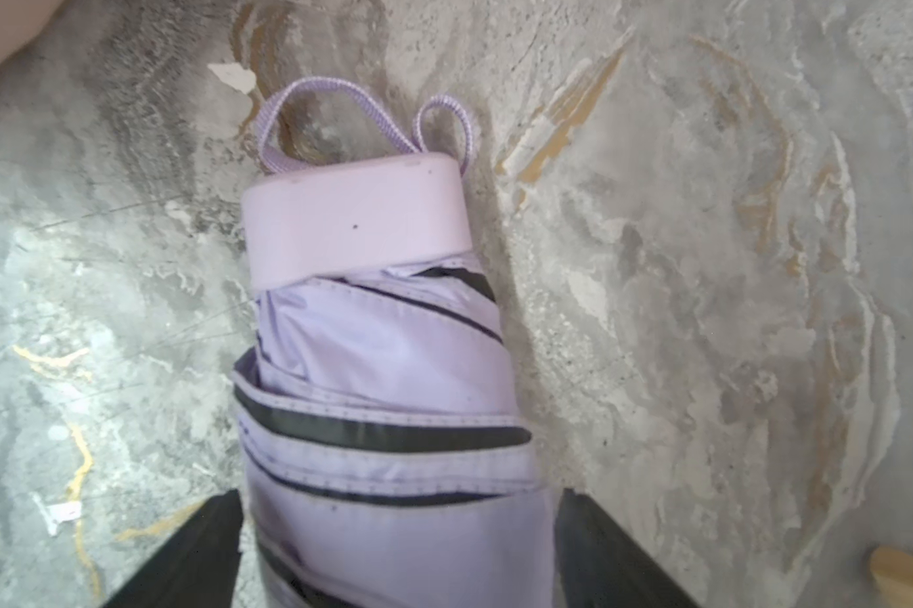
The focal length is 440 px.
Operator: if the hand moves 2.7 centimetres straight ahead, does it still fall short of the lilac cloth at 385,398
Write 1 for yes and 0 for no.
Robot: 0
Operator: What would it take, sideways and vertically, for the arm to point at the lilac cloth at 385,398? Answer in a sentence.
Robot: For a straight-on approach to the lilac cloth at 385,398, shift the end effector 0.5 centimetres left and 2.1 centimetres up.
